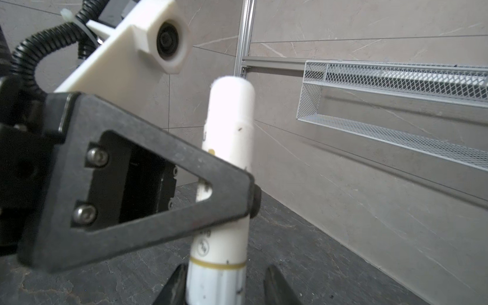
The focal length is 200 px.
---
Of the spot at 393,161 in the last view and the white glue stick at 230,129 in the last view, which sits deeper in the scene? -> the spot at 393,161 in the last view
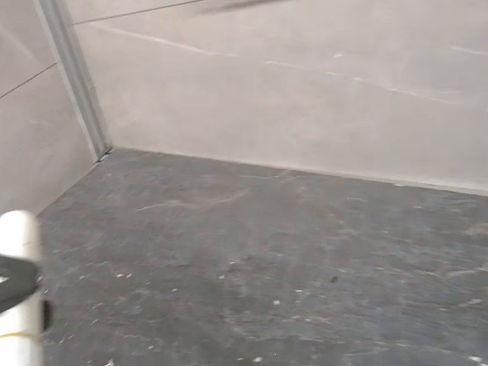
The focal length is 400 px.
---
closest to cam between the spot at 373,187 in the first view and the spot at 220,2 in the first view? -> the spot at 373,187 in the first view
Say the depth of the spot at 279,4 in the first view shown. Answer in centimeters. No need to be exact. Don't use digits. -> sixty-seven centimetres
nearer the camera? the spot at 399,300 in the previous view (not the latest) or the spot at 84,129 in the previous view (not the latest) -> the spot at 84,129 in the previous view (not the latest)
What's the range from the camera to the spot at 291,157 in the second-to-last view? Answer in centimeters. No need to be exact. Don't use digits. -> sixty-nine centimetres
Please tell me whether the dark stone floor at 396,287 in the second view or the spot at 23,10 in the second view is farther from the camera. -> the spot at 23,10 in the second view
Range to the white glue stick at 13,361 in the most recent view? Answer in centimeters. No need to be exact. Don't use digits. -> fifteen centimetres
